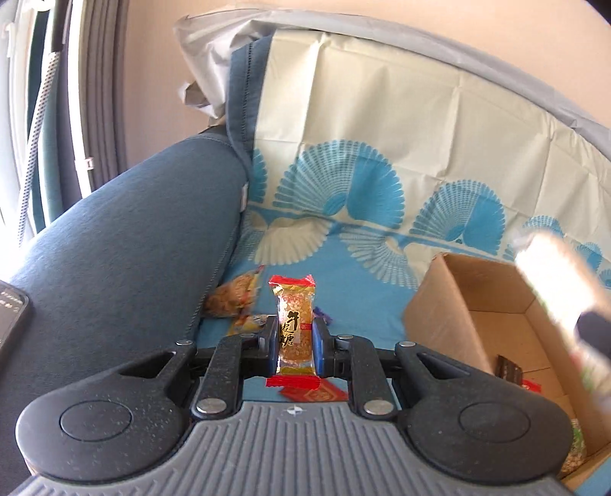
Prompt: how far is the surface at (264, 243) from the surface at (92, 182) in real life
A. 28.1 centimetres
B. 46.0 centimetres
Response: B.

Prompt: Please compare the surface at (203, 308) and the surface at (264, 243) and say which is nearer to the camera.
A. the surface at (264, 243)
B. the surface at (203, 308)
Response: B.

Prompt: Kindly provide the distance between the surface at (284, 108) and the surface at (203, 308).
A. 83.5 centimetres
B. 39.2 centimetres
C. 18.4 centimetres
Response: B.

